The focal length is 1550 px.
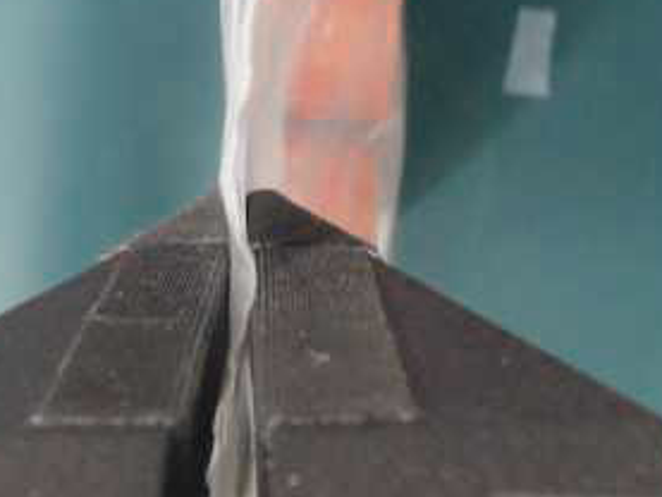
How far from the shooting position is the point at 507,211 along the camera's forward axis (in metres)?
0.34

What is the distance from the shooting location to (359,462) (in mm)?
87

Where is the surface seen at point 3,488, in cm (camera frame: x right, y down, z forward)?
(-1.8, 1.3, 8.3)

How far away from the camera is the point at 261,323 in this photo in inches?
4.53

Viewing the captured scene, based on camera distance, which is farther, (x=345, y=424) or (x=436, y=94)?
(x=436, y=94)

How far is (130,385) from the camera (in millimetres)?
99

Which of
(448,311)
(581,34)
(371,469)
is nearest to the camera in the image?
(371,469)

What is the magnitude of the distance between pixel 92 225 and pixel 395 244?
0.07 metres

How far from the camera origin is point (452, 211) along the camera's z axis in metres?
0.34

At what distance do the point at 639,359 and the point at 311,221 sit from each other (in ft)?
0.72

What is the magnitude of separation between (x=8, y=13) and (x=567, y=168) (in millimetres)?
124

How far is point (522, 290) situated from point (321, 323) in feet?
0.77

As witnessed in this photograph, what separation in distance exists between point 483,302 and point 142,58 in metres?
0.09

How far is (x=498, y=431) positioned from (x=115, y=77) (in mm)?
250

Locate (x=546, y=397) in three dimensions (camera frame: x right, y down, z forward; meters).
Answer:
(0.013, 0.009, 0.095)

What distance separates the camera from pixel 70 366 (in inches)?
3.99

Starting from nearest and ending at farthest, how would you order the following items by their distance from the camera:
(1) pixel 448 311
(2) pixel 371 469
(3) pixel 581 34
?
(2) pixel 371 469 → (1) pixel 448 311 → (3) pixel 581 34

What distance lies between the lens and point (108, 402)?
0.10 metres

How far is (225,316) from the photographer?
0.413 ft

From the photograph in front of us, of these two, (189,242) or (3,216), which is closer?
(189,242)

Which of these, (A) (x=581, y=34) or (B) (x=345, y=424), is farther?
(A) (x=581, y=34)

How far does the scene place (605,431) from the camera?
0.294ft

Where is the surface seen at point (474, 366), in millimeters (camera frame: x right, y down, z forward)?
(9, 8, 101)
